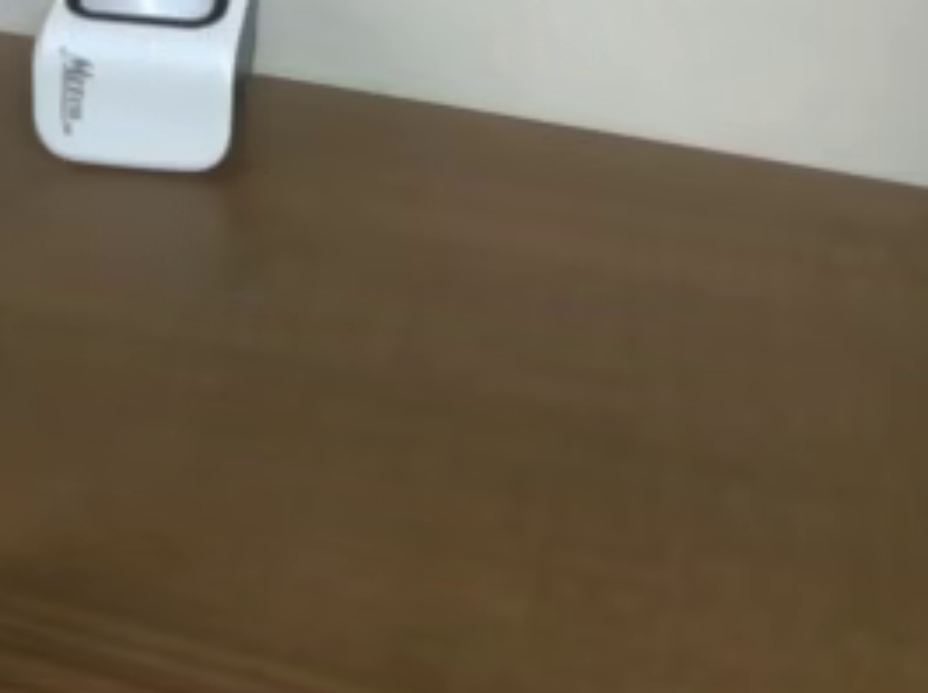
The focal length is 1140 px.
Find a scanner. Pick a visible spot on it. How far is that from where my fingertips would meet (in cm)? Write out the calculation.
Where the fingertips would meet: at (474, 657), depth ≈ 9.5 cm
Scanner: at (145, 47), depth ≈ 51.0 cm
Forward = object depth - fingertip depth = 51.0 - 9.5 = 41.5 cm
Right of the fingertips ≈ -14.9 cm
Down from the fingertips ≈ -12.2 cm
Total distance = sqrt(forward^2 + right^2 + down^2) = sqrt(41.5^2 + (-14.9)^2 + (-12.2)^2) = 45.8 cm
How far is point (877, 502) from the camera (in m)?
0.386
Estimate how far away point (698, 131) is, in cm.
62.6
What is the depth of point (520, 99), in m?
0.635
